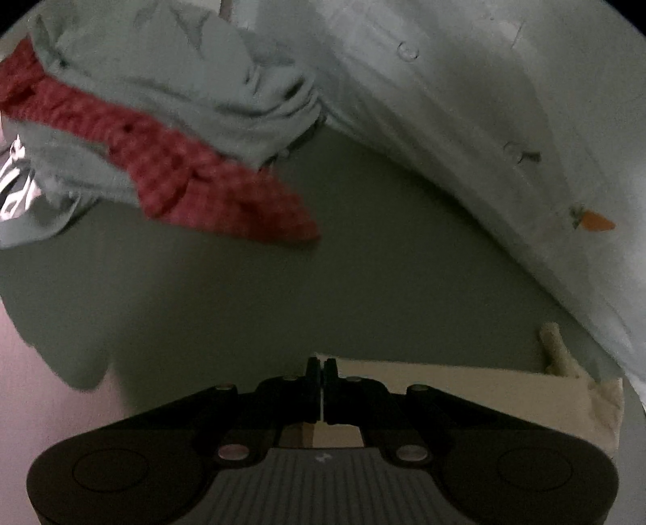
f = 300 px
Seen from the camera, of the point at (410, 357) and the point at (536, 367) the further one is the point at (536, 367).
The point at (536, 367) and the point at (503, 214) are 202 mm apart.
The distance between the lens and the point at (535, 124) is 235 mm.
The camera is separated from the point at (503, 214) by 333 mm.
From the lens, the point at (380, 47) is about 287 mm away.
